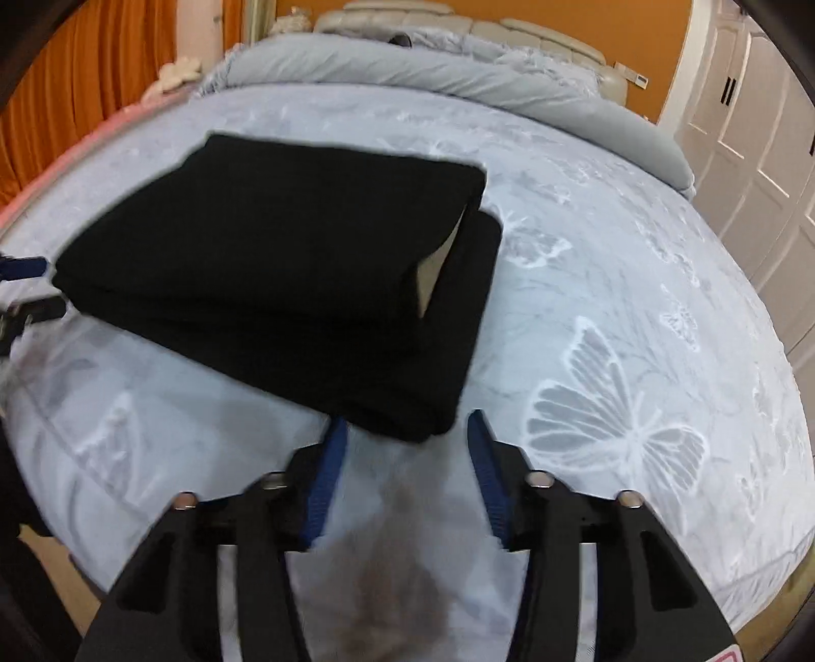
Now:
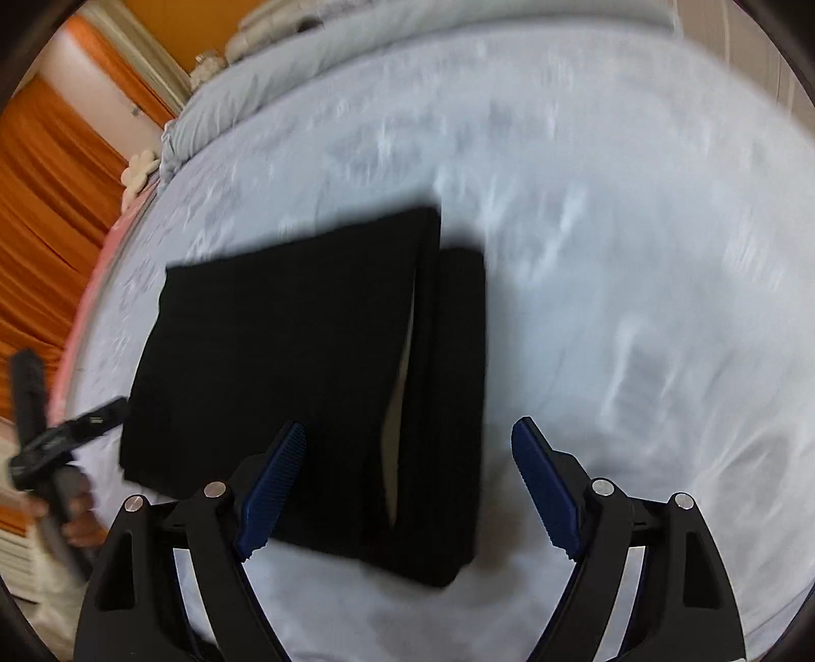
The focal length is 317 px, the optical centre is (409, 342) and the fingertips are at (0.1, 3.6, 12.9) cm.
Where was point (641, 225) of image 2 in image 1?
[606, 275]
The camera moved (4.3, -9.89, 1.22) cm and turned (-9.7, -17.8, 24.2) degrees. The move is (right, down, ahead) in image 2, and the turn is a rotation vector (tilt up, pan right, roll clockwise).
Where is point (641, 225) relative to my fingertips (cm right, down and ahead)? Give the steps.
Match in image 1: (606, 275)
Lens distortion: too large to triangulate
Depth: about 14.8 cm
Right of the camera: about 14.4 cm
Down from the camera: about -7.3 cm
Offset = (right, down, depth) - fingertips = (14.4, -7.3, 14.8) - (0.1, 3.6, 12.9) = (14.3, -10.9, 1.9) cm
Between the fingers? no
